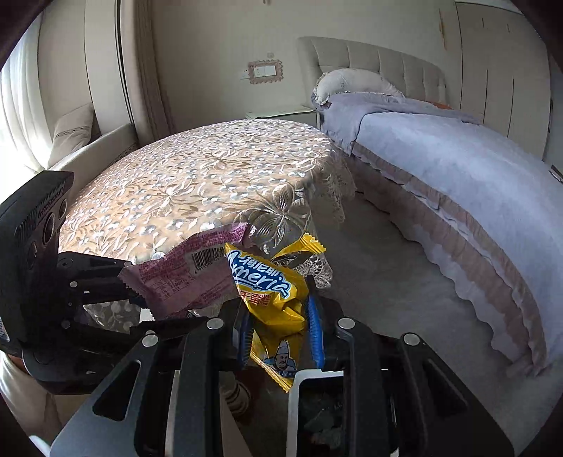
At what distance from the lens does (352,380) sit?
0.165 feet

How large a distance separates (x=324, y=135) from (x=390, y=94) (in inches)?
58.14

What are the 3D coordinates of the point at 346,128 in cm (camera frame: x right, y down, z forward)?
(37.6, -59.6, 110.9)

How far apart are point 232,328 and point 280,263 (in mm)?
71

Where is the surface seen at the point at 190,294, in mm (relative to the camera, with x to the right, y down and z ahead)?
(-64, 44, 139)

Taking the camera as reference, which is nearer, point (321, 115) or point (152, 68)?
point (152, 68)

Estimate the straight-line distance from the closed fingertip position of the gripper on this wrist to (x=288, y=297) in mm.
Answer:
36

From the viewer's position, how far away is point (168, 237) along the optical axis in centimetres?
22.7

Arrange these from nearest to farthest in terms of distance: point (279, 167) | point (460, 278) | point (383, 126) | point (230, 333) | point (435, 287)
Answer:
point (230, 333) < point (279, 167) < point (460, 278) < point (435, 287) < point (383, 126)

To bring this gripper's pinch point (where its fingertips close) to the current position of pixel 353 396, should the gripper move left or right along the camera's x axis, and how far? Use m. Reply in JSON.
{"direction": "right", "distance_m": 0.019}

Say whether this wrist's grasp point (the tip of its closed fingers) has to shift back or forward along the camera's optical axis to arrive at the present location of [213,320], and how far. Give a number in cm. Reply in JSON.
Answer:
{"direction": "back", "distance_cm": 5.2}

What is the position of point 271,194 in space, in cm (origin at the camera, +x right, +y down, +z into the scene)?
(-1.3, -4.7, 27.3)

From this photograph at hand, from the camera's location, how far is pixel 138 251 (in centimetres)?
21.5

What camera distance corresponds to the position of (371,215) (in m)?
1.084

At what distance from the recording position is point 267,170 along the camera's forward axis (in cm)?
33.8

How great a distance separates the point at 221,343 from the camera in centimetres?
6.8

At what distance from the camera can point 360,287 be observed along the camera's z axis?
30.06 inches

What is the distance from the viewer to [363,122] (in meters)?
0.969

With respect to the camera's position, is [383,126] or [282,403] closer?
[282,403]

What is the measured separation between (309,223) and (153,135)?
1160mm

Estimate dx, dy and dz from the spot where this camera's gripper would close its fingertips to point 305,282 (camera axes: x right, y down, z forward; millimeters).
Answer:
(11, -11, -23)

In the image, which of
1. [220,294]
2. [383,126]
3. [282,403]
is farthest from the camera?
[383,126]

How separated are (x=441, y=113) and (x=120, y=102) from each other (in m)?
2.235

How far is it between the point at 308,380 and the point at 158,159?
62.1 cm

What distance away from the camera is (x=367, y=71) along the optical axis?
4.229 ft

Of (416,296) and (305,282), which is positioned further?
(416,296)

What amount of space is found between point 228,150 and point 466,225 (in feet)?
2.561
